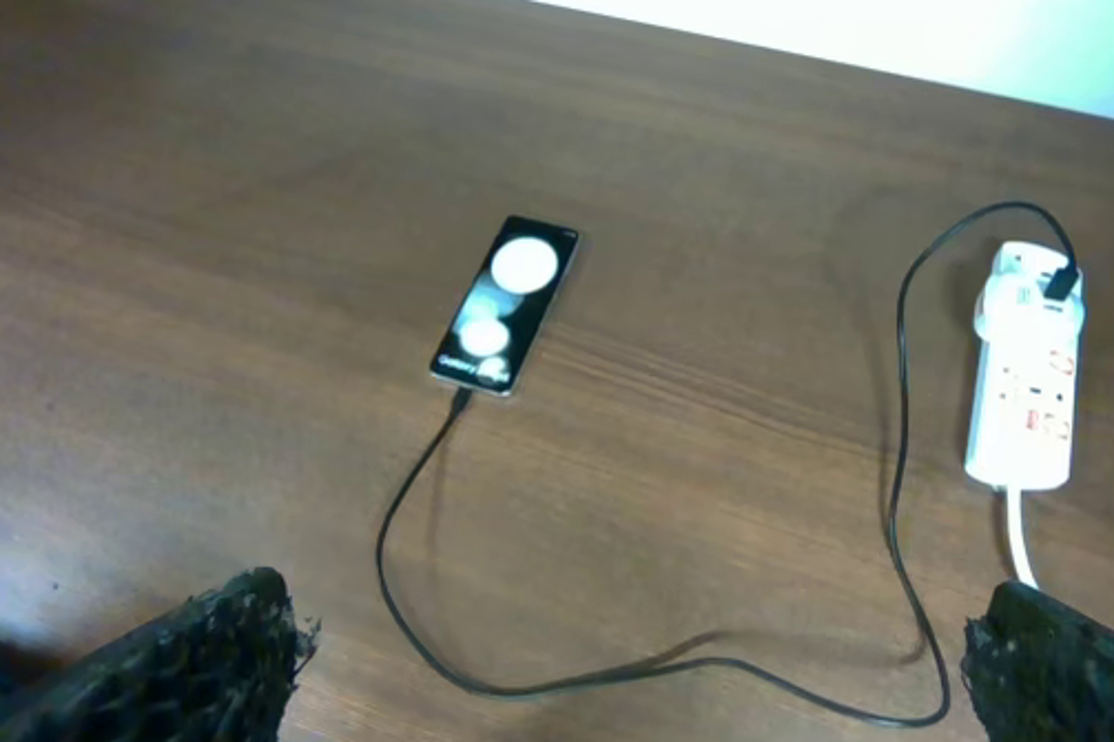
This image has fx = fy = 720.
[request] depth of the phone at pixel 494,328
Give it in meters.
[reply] 0.588 m
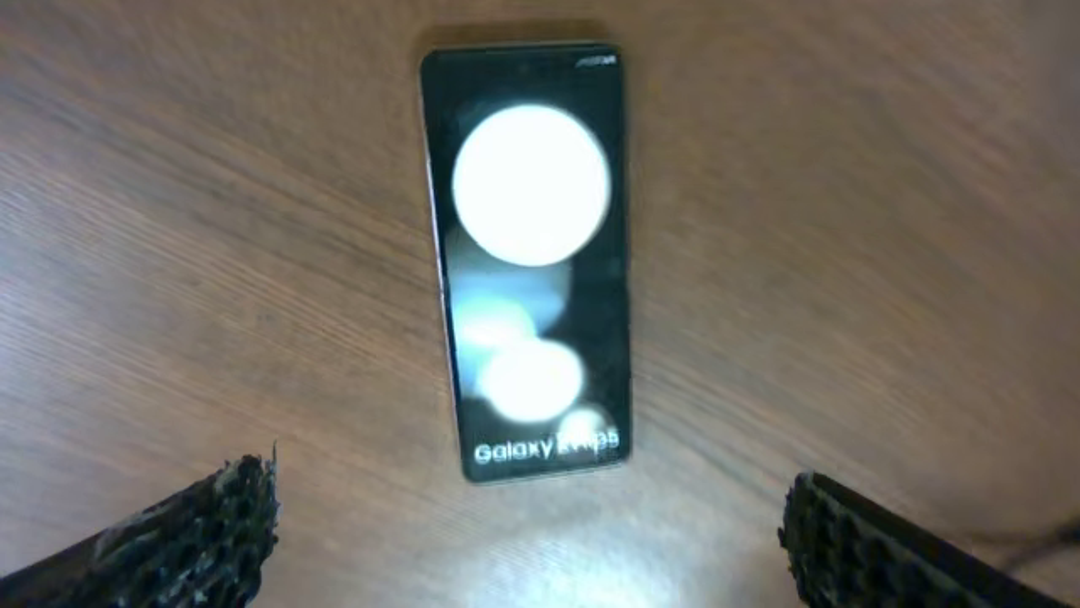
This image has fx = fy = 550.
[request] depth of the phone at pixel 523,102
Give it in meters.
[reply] 0.186 m
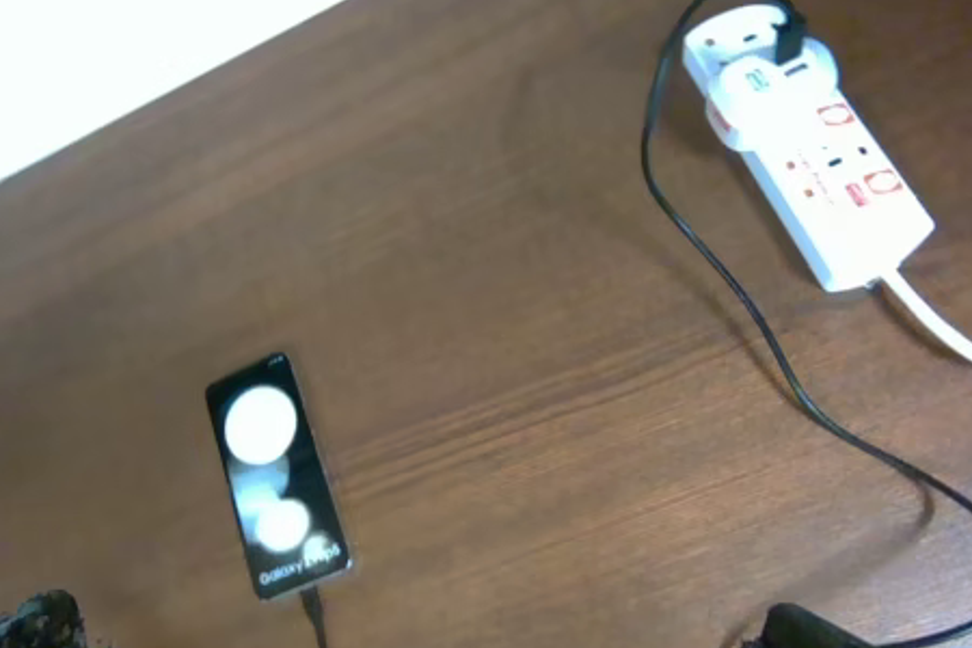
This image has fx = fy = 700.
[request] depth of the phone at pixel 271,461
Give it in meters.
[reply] 0.495 m
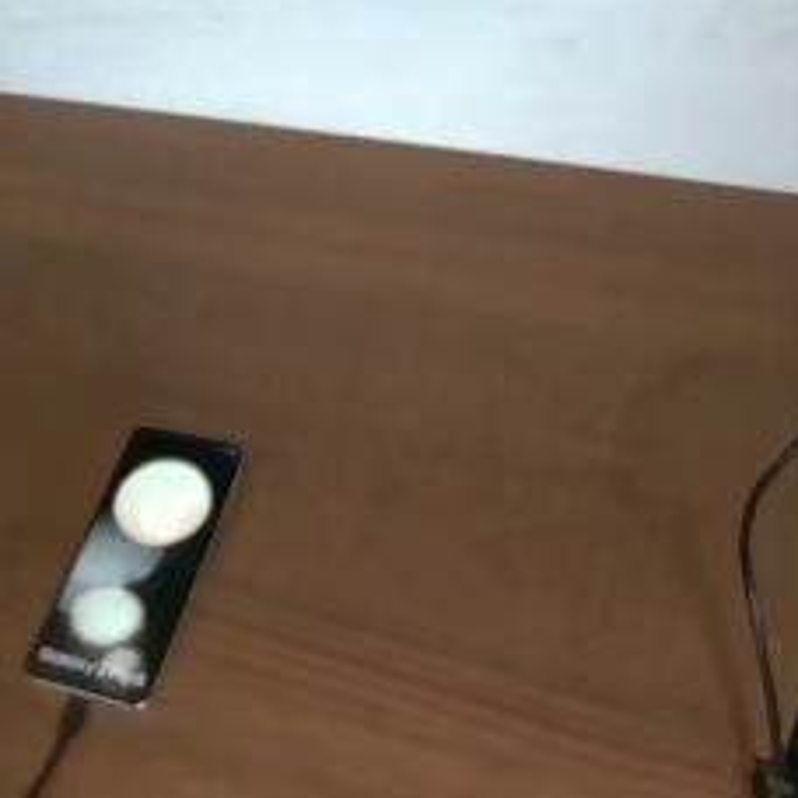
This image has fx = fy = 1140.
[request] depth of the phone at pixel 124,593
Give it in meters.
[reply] 0.614 m
